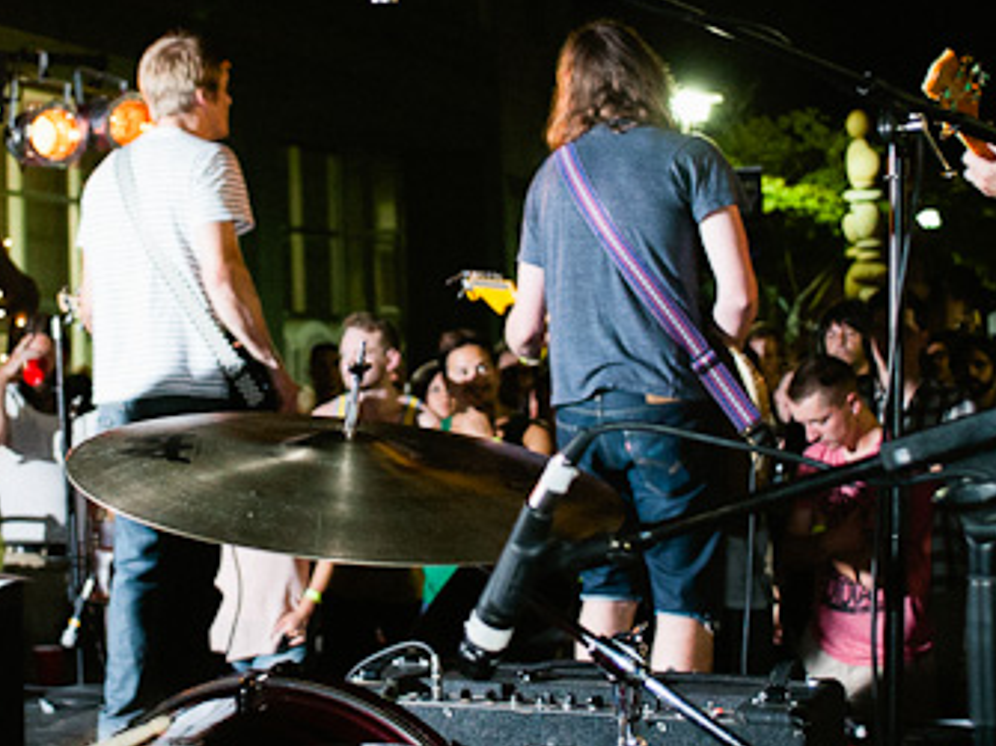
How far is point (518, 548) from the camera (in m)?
2.154
